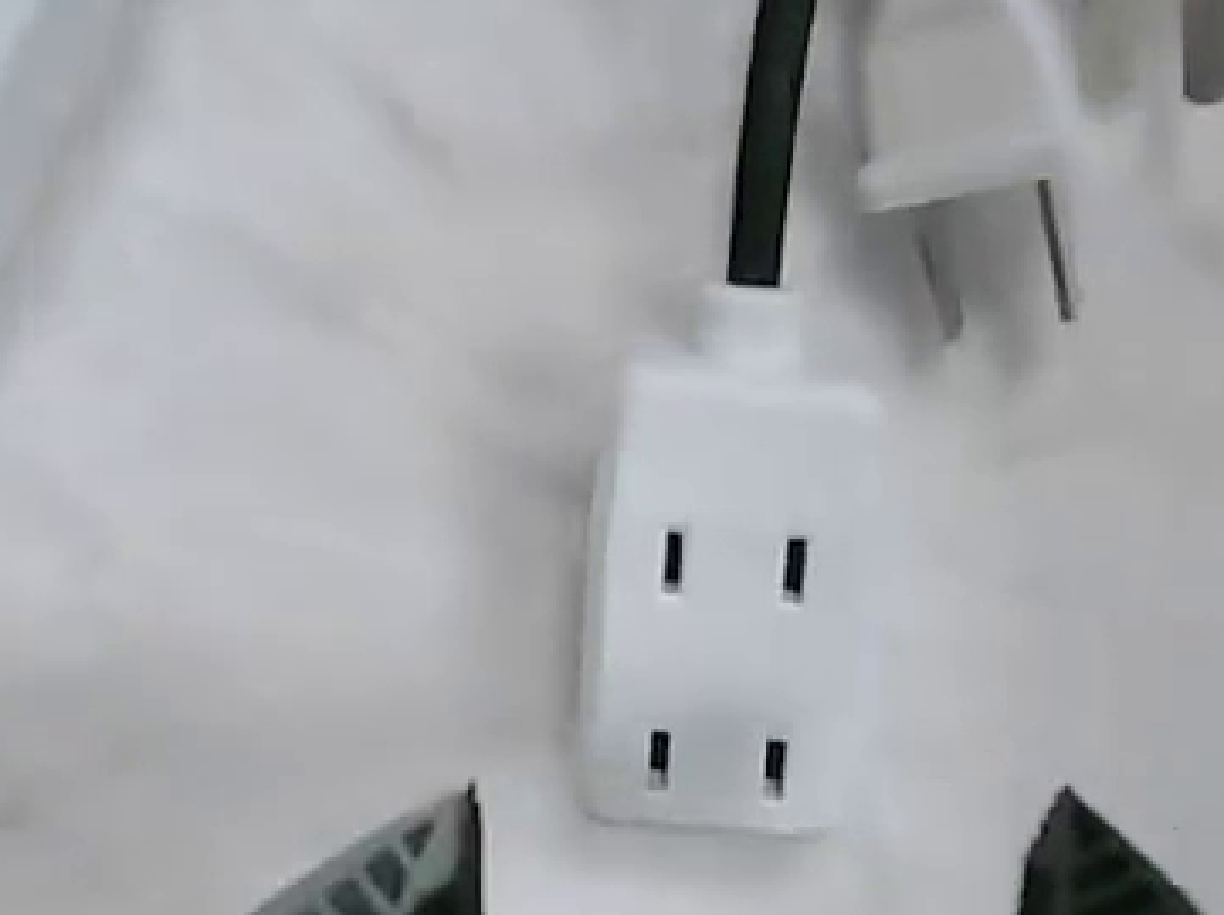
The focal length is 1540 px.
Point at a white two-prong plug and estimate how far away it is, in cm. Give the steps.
Location: (964, 52)
Opposite edges: (873, 26), (1056, 24)
Span in pixels = sqrt((1056 - 873)^2 + (26 - 24)^2) = 183 px
Actual span: about 1.6 cm
Distance = focal length * actual span / span in pixels = 1540 * 1.6 / 183 = 13.5 cm
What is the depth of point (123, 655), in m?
0.166
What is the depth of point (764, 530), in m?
0.150
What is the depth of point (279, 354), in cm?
15.1
